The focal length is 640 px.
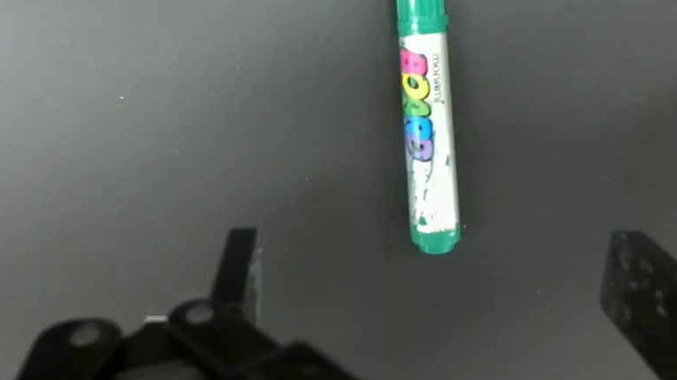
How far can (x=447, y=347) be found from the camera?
0.290 meters

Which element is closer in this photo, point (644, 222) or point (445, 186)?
point (445, 186)

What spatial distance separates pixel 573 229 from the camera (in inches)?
10.72

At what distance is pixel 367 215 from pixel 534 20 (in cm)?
10.0

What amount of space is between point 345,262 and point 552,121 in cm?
10.2

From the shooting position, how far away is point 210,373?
0.340 ft

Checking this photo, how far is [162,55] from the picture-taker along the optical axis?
0.802ft

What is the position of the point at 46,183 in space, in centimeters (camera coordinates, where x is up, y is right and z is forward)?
(0.3, -12.0, 26.0)

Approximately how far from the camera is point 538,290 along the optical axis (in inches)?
11.07

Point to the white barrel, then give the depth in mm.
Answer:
(431, 130), 239 mm

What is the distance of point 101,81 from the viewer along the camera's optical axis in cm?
24.7

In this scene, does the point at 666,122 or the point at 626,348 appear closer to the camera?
the point at 666,122

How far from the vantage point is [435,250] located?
0.841 ft

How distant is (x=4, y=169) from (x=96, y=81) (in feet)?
0.180

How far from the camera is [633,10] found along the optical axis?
24.3 centimetres

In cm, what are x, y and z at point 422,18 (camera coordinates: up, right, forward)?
(6.1, 2.9, 22.7)

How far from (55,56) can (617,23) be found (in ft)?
0.702

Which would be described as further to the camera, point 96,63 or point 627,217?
point 627,217
